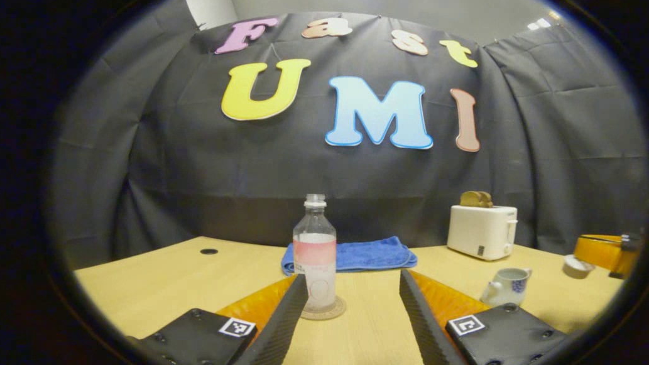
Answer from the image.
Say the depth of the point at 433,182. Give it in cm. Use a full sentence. Looking through the camera, the point at 433,182 is about 62.7 centimeters away.
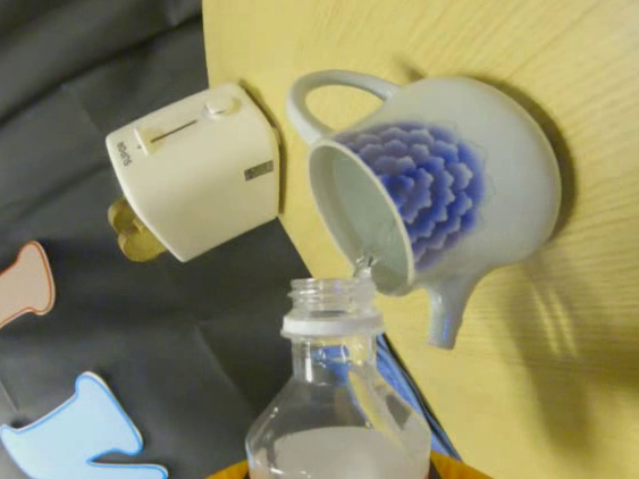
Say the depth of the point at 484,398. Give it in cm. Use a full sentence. Looking through the camera, the point at 484,398 is about 25.0 centimeters away.
